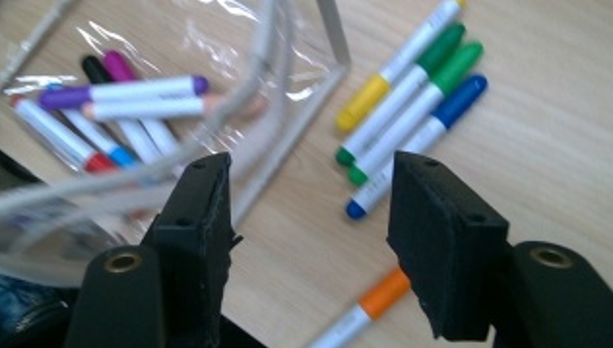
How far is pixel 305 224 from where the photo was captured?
0.31 m

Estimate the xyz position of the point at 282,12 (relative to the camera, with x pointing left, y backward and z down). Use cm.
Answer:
(2.0, -33.6, -13.1)

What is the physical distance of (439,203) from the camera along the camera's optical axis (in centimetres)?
8.0

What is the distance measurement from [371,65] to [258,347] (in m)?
0.22

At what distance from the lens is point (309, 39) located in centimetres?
33.3

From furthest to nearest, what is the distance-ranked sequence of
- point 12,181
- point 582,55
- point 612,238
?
point 12,181 > point 582,55 > point 612,238

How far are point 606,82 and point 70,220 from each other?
40.6 centimetres

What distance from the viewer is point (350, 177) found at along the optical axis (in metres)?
0.30

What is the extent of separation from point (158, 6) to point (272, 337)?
0.28 meters

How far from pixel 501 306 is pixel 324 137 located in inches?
9.84

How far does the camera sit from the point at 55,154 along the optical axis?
0.33 meters

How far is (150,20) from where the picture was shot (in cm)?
34.7

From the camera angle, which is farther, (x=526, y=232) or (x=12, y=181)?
(x=12, y=181)

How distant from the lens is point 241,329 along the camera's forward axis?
0.30 meters

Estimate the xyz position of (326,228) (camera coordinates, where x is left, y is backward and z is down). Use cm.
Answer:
(-1.4, -30.5, 3.8)

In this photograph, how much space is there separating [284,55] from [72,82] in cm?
18.2

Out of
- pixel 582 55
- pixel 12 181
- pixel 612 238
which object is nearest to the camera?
pixel 612 238

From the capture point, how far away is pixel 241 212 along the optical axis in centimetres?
30.7

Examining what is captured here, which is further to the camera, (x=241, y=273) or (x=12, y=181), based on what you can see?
(x=12, y=181)

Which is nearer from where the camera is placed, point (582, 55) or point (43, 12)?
point (582, 55)

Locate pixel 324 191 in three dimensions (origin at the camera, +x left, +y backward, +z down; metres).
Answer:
(-0.013, -0.310, 0.012)

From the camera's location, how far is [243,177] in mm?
315

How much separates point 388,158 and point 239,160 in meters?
0.11
